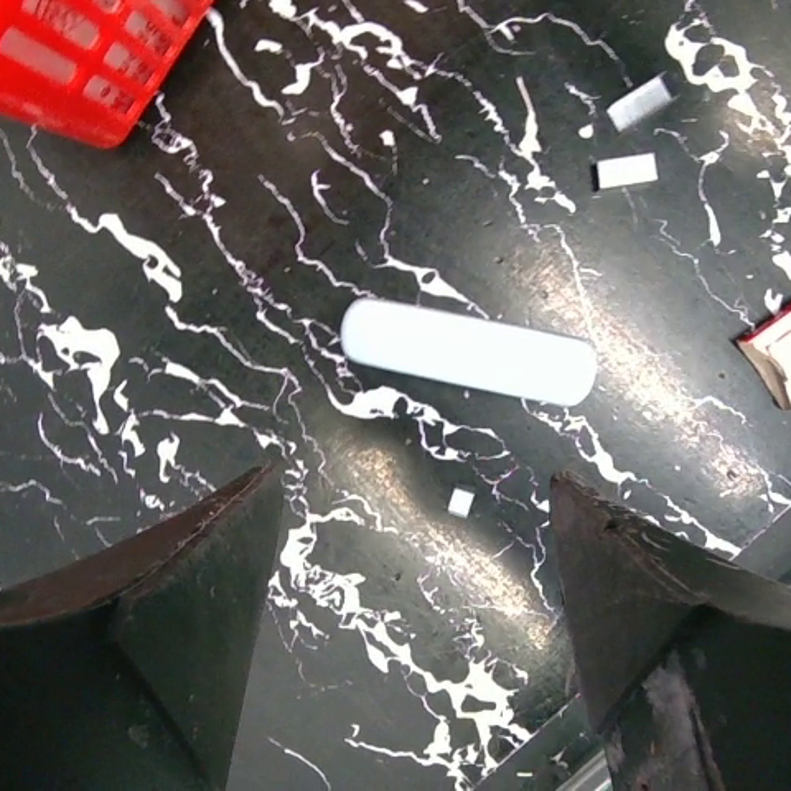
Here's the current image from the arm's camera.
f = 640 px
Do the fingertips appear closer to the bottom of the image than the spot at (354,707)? No.
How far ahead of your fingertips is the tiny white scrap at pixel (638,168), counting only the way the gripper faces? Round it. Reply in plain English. About 19 cm.
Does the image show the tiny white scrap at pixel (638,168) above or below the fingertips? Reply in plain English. The tiny white scrap at pixel (638,168) appears above the fingertips in the image.
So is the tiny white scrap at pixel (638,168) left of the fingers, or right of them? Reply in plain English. Right, as far as I can tell.
